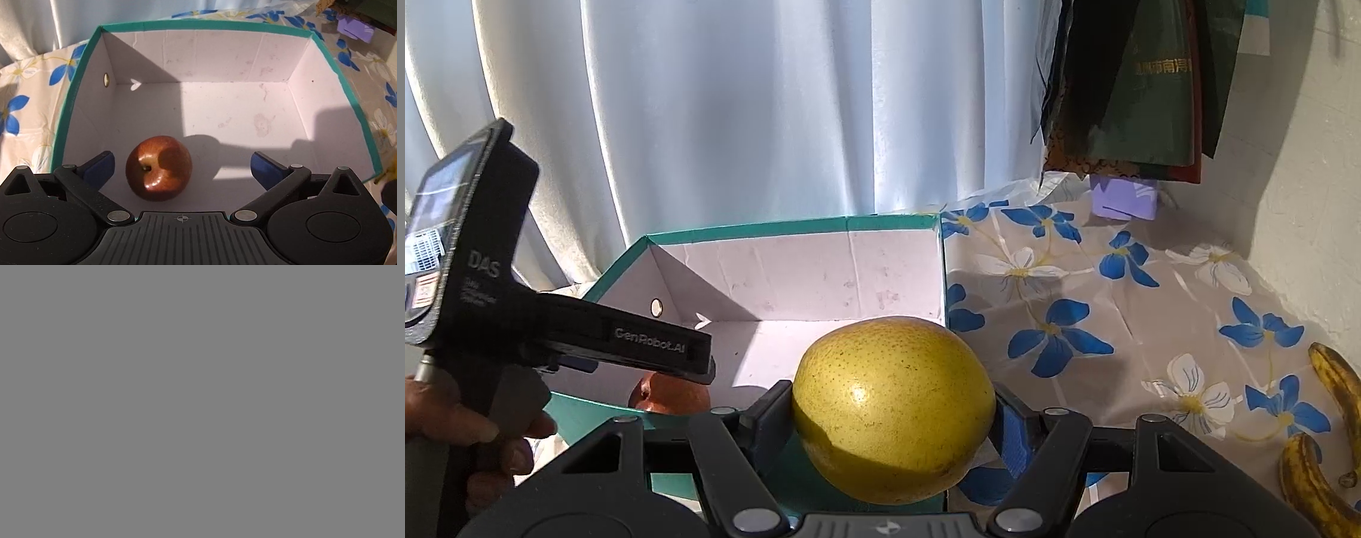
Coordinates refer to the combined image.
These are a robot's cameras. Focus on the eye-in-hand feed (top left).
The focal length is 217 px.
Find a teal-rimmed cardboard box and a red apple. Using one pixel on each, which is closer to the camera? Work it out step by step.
Teal-rimmed cardboard box: at (204, 25), depth: about 24.5 cm
Red apple: at (159, 167), depth: about 18.9 cm
Compare the depths: 18.9 < 24.5
Closer to the camera: red apple
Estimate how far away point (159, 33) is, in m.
0.25
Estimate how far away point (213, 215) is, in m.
0.06
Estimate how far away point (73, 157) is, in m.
0.17
